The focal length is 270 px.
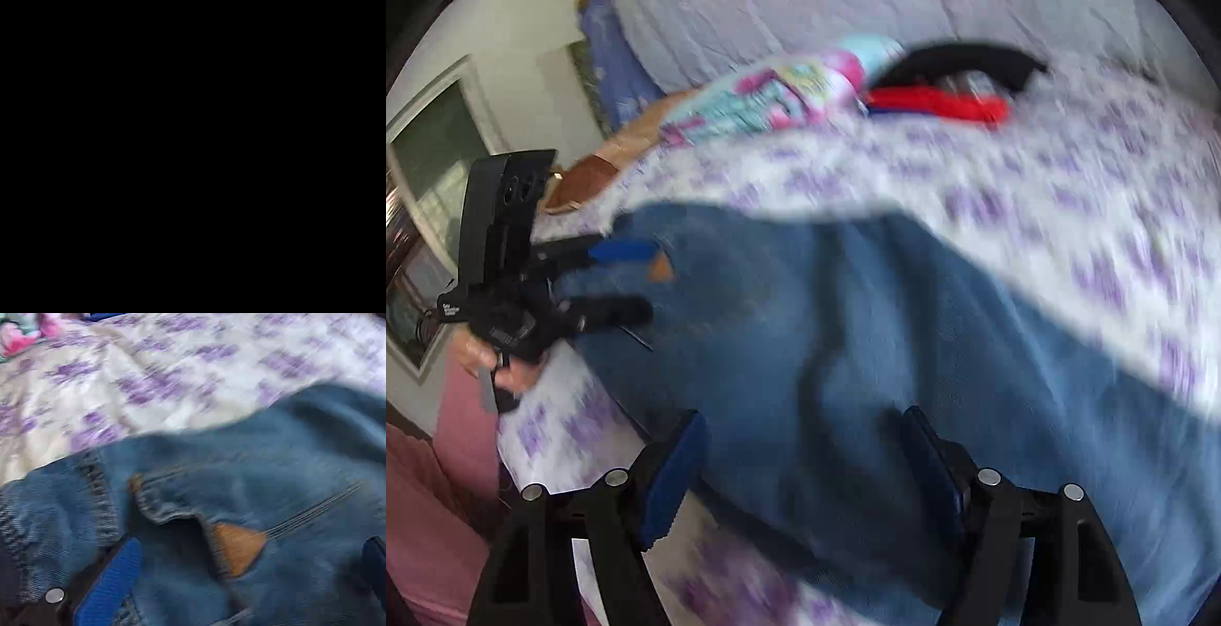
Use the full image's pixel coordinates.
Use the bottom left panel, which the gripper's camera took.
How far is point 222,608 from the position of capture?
9.0cm

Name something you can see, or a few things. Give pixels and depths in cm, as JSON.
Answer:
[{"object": "bed sheet", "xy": [183, 369], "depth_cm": 25.6}, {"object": "jeans", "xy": [298, 493], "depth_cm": 12.4}]

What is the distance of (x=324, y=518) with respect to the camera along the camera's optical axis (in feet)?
0.37

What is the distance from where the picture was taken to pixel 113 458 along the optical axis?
128mm

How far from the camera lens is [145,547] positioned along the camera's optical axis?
105 mm

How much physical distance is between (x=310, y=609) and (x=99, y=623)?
2.96 inches

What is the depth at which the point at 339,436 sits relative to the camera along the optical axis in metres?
0.16

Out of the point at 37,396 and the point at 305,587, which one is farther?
the point at 37,396

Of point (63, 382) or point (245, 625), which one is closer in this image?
point (245, 625)

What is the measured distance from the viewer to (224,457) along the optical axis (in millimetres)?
137

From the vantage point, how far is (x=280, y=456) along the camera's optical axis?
0.14m

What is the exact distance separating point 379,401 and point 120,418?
7.90 inches

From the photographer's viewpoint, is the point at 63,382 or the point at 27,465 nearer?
the point at 27,465

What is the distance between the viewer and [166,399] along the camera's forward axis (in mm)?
221

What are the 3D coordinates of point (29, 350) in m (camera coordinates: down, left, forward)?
(-0.144, 0.216, 0.276)

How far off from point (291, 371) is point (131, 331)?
0.21 m

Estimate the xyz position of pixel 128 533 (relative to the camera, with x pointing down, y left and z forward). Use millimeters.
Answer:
(25, 26, 105)
